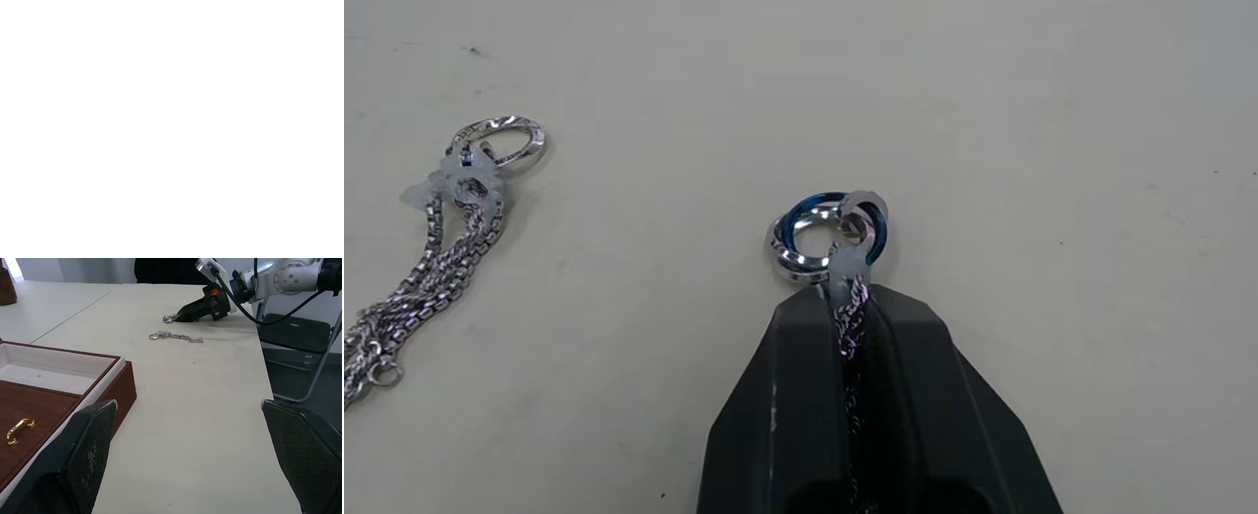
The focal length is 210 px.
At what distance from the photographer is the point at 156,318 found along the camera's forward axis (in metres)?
0.447

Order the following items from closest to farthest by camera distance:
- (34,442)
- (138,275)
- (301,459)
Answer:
1. (301,459)
2. (34,442)
3. (138,275)

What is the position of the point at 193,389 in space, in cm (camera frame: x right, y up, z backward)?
(2.7, -0.6, -25.9)

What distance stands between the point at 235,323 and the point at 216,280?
0.296 feet

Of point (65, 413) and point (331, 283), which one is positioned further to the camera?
point (331, 283)

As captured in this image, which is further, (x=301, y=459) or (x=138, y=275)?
(x=138, y=275)

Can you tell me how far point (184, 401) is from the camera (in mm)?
243

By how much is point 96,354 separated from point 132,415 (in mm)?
76

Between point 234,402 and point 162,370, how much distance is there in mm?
107

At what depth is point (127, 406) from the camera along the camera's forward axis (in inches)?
9.04

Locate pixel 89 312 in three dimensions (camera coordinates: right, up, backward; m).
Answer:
(-0.187, 0.169, -0.488)

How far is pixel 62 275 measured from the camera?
2.778ft

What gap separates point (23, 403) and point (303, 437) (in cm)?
18.3

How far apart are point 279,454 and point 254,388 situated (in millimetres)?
183

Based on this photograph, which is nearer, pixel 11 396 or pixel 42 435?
pixel 42 435

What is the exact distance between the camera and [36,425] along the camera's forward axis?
0.144 m

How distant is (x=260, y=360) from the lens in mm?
308

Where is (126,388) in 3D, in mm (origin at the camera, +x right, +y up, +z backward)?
(-46, -3, -218)

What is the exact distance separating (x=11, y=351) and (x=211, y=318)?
0.345m

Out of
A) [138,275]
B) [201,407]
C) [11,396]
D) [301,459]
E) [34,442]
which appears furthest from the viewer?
[138,275]

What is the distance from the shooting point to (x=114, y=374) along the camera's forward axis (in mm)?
198

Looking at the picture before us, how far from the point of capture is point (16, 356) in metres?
0.258

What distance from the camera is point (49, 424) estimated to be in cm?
14.5
